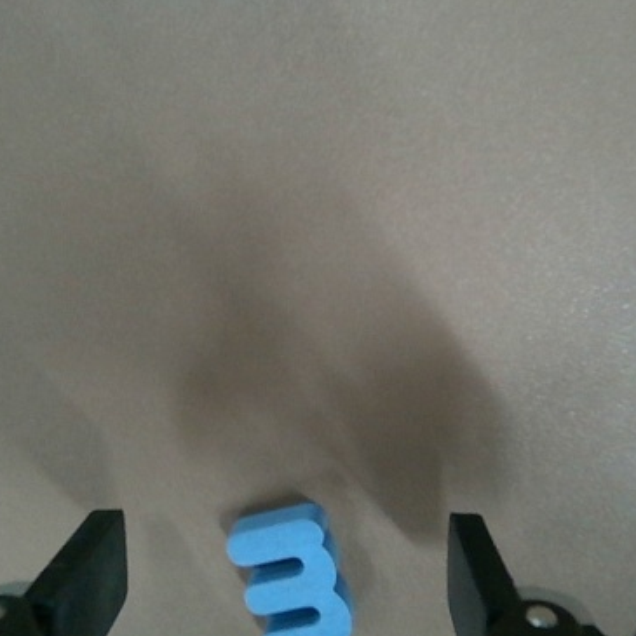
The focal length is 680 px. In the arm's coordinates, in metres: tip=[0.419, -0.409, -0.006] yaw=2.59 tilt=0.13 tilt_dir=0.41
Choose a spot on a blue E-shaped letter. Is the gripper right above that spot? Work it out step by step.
Blue E-shaped letter: pixel (290, 581)
Going straight down, the gripper lands at: (285, 562)
Error right in the picture ≈ 0.002 m
Error up in the picture ≈ -0.002 m
Picture right, in the arm's axes = (cos(yaw), sin(yaw)) = (cos(2.59), sin(2.59)) = (-0.852, 0.524)
Picture up, in the arm's axes = (-sin(yaw), cos(yaw)) = (-0.524, -0.852)
Move = error right · picture right + error up · picture up = 0.002 · (-0.852, 0.524) + (-0.002) · (-0.524, -0.852) = (-0.001, 0.003) m
Goal = tip + move = (0.419, -0.409) + (-0.001, 0.003) = (0.418, -0.406) m
Length of the move = √((-0.001)² + 0.003²) = 0.003 m
Lined up (within 0.02 m)? 0.003 < 0.02, so yes
